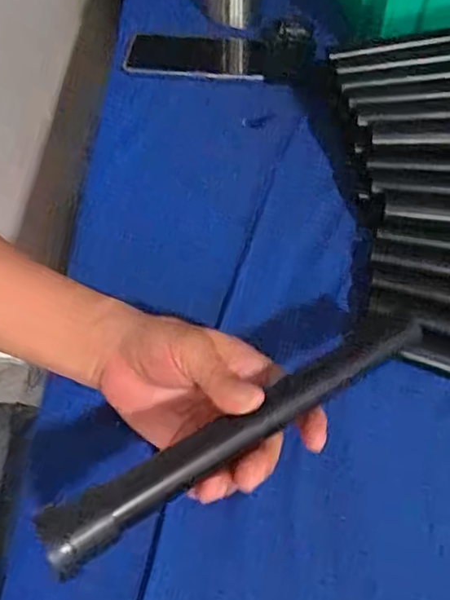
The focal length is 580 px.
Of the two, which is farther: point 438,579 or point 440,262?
point 440,262

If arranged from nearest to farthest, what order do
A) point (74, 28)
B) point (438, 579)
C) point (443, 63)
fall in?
1. point (438, 579)
2. point (443, 63)
3. point (74, 28)

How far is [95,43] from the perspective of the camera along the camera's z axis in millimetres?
1283

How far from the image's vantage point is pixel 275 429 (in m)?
0.346

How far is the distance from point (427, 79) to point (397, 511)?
382mm

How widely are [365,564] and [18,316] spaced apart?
0.267 metres

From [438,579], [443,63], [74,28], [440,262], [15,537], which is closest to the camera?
[438,579]

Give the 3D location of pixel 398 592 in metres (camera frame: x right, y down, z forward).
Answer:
(0.100, 0.166, 0.357)

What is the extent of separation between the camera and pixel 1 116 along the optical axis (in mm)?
1210

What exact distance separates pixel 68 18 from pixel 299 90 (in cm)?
79.7

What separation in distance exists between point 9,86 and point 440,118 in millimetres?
1006

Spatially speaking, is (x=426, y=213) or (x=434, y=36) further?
(x=434, y=36)

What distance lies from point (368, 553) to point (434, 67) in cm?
42.9

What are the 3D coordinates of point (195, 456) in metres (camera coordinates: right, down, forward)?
(-0.015, 0.082, 0.324)

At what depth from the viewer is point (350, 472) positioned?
38.6 centimetres

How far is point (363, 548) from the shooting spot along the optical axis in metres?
0.370

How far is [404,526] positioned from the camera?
1.229 ft

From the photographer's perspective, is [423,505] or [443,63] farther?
[443,63]

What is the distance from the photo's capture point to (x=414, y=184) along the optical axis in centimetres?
49.0

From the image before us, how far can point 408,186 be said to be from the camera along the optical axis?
1.607 ft

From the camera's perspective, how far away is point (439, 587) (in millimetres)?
359

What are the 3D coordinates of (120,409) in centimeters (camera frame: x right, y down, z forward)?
(-6.8, 6.9, 39.4)

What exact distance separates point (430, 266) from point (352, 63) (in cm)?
22.9
